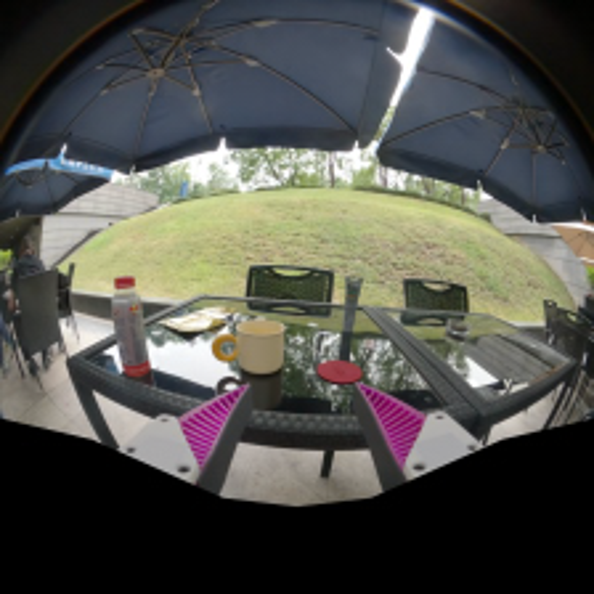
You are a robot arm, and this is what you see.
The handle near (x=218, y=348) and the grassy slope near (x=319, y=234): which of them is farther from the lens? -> the grassy slope
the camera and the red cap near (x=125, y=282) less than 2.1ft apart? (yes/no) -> yes
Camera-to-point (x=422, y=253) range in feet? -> approximately 12.6ft
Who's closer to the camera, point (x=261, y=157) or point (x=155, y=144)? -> point (x=155, y=144)
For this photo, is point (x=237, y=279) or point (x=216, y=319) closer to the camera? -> point (x=216, y=319)
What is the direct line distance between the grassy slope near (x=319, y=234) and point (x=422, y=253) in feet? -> approximately 6.5ft
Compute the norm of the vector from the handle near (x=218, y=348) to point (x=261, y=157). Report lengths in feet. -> approximately 18.2ft
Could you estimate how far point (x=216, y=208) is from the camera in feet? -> approximately 15.7ft
